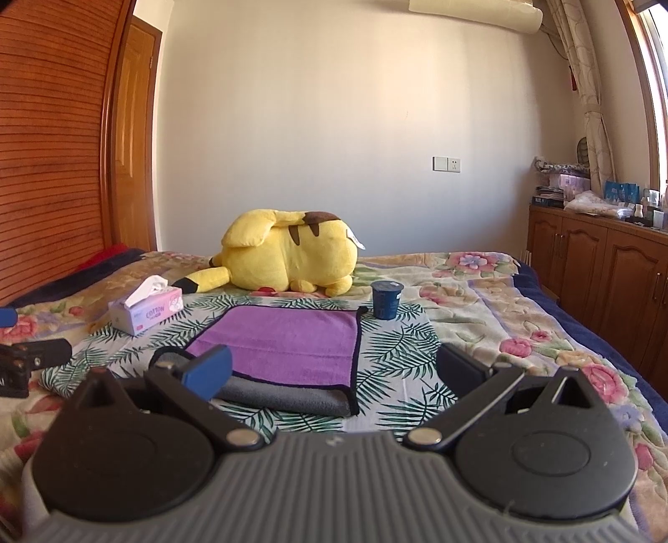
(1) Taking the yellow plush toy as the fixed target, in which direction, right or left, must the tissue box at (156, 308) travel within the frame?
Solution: Right.
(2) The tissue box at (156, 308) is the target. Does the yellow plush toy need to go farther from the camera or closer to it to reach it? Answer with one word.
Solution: Closer.
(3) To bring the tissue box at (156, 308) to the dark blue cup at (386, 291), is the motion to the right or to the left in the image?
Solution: Right.
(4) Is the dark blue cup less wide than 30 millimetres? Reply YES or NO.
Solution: NO.
